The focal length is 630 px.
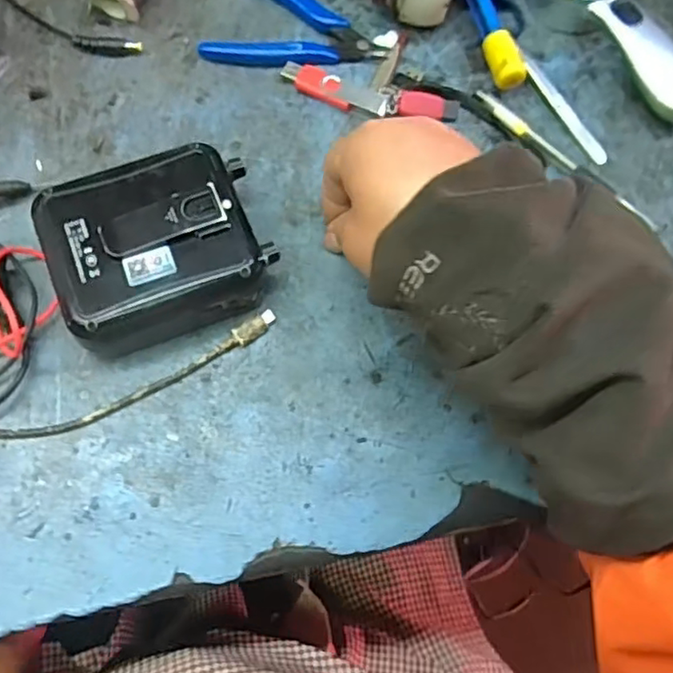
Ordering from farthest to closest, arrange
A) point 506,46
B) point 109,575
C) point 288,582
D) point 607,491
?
point 288,582
point 506,46
point 109,575
point 607,491

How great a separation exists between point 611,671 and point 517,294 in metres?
0.182

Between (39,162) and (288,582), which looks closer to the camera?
(39,162)

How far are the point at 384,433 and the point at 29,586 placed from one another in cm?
20.0

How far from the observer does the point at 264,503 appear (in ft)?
1.092

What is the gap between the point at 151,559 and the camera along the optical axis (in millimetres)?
320

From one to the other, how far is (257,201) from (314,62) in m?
0.110

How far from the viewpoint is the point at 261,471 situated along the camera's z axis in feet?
1.113

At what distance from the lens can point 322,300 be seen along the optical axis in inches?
14.98

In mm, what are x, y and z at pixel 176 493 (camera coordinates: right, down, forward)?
(-86, 84, 331)

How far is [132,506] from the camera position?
32.7cm

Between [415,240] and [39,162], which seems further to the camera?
[39,162]

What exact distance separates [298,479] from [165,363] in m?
0.100

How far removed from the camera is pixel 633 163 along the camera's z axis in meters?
0.427

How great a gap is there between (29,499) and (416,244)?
238 millimetres

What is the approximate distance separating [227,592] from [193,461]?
0.289 m

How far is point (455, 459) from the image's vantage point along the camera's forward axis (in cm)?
35.0

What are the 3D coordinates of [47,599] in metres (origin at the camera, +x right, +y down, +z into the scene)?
(-0.146, 0.133, 0.308)

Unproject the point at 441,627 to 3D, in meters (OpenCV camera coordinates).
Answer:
(0.091, 0.253, 0.549)

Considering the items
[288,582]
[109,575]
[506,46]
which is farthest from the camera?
[288,582]

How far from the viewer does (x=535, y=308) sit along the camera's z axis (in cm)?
25.2

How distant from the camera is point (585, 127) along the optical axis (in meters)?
0.433

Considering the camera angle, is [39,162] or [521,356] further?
[39,162]
